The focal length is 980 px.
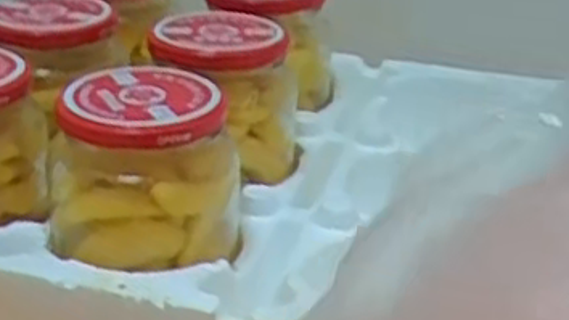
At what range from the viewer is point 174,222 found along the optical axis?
401 mm

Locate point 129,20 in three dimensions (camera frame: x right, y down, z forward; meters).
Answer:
(-0.091, -0.082, 0.571)

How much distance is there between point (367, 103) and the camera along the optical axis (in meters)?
0.607

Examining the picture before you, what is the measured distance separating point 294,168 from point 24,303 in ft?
0.582

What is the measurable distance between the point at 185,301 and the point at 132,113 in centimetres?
7.9

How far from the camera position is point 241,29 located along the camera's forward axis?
50.9 centimetres

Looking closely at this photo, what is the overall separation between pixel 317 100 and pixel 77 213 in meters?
0.242

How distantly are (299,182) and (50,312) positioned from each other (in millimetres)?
158

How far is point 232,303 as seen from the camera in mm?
388

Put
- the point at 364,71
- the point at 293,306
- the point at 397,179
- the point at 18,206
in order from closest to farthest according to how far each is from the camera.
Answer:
the point at 293,306
the point at 18,206
the point at 397,179
the point at 364,71

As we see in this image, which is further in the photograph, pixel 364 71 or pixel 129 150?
pixel 364 71

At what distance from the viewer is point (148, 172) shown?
39.8cm

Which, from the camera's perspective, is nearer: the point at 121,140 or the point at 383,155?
the point at 121,140

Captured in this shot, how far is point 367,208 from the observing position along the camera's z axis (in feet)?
1.550

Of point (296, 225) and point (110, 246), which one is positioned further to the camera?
point (296, 225)

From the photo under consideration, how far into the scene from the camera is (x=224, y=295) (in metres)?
0.391

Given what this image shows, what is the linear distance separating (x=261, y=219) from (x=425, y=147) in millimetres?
117

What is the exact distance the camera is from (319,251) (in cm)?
44.2

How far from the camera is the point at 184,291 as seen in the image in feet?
1.267

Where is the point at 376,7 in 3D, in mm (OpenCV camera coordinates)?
(58, -97, 627)

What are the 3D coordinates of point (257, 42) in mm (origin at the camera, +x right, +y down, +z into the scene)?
(-13, -59, 495)

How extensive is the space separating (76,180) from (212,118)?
6.2cm

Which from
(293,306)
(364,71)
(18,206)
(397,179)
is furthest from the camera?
(364,71)
